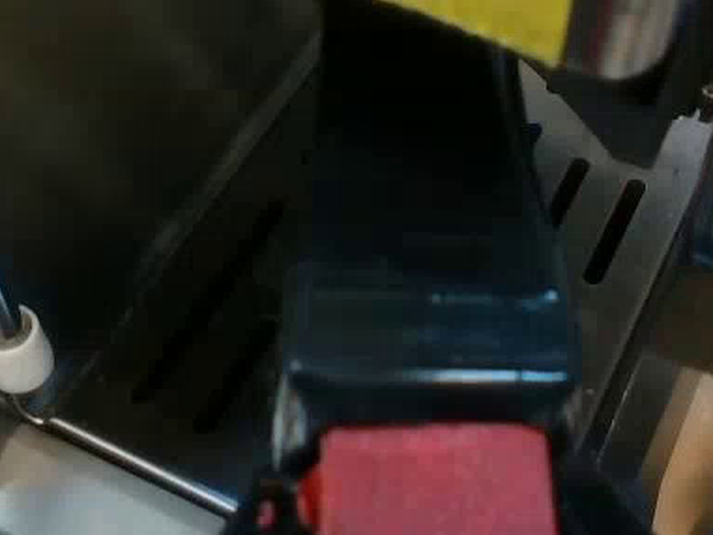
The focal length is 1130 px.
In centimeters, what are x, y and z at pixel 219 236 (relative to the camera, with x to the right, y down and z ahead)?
(-3.4, -0.8, 28.3)

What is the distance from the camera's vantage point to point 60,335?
24.9 centimetres

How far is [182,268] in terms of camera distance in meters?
0.277

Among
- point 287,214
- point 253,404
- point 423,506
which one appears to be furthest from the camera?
point 287,214

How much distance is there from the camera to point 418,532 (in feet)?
0.295

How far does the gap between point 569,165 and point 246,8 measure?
9.3cm

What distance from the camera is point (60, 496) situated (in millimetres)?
245

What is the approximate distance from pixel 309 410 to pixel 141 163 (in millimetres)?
171

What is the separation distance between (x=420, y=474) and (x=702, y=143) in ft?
0.773

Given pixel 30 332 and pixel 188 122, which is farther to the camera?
pixel 188 122

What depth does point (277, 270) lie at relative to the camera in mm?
278

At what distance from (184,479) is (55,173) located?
7.1 centimetres

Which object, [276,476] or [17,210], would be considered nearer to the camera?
[276,476]

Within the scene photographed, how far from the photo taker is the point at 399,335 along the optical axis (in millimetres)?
96

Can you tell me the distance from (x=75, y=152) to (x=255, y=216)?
6.7cm

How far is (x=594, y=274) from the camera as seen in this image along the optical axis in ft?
0.920

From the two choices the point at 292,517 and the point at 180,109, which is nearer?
the point at 292,517

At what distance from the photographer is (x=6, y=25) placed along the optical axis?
194mm

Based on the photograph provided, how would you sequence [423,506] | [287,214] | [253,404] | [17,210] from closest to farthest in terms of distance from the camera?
[423,506], [17,210], [253,404], [287,214]

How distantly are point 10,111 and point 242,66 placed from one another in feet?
0.306

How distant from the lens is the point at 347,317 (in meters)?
0.097

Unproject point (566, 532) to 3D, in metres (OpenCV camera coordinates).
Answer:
(0.018, 0.023, 0.099)

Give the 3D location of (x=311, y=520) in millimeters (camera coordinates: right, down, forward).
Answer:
(-4, 21, 95)
